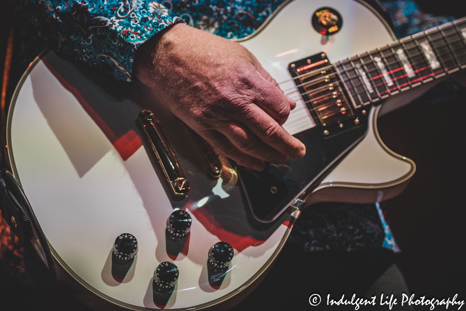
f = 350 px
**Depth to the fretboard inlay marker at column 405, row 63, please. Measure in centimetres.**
41.9 centimetres

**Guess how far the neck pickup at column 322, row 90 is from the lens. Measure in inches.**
15.7 inches

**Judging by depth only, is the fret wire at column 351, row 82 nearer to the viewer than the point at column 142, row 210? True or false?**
false

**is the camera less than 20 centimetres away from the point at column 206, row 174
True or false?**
false

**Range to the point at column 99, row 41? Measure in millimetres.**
342 millimetres

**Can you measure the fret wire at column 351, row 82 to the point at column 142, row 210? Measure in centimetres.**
26.9 centimetres

